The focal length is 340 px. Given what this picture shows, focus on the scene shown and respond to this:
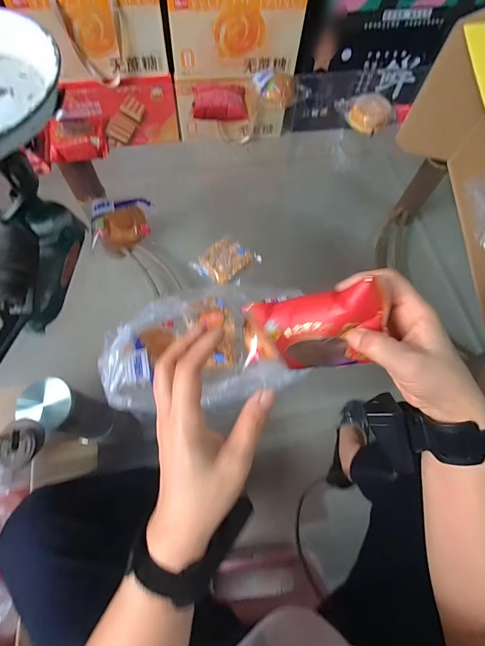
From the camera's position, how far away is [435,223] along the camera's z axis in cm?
115.4

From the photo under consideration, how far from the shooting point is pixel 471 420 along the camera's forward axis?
26.2cm

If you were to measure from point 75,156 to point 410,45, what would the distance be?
3.930 feet

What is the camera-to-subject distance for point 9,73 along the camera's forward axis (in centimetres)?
42.4

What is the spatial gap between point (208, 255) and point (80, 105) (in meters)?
0.991

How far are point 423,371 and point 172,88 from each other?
130.0cm

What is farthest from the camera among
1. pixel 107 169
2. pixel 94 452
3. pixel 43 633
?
pixel 107 169

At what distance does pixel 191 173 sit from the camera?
1.392m

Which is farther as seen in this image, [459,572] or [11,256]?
[11,256]

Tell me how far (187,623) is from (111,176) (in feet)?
4.702

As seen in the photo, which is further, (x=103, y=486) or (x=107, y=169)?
(x=107, y=169)

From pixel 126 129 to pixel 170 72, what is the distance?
0.841ft

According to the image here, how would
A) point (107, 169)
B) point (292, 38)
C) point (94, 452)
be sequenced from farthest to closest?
point (107, 169) > point (292, 38) > point (94, 452)

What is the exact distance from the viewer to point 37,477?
0.606 meters

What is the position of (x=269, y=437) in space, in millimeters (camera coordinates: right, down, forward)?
(73, 311, 911)

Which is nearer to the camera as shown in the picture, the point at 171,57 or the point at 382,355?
the point at 382,355

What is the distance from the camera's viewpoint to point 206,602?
0.432 meters

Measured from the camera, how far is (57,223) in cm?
55.9

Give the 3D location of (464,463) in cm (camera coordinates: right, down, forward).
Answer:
(17.6, 11.1, 26.5)

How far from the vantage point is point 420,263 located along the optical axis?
1.223m

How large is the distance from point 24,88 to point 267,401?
0.475 m

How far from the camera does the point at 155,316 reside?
0.458m

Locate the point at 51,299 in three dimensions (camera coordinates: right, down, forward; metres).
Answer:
(-0.291, -0.036, 0.513)
